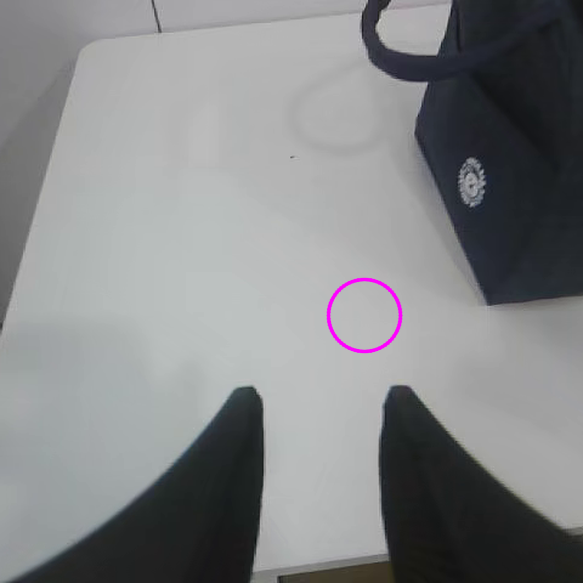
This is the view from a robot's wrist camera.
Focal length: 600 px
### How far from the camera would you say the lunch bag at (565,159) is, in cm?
About 26.0 cm

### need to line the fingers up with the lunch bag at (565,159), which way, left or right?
Right

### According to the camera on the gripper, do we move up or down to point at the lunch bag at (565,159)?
Up

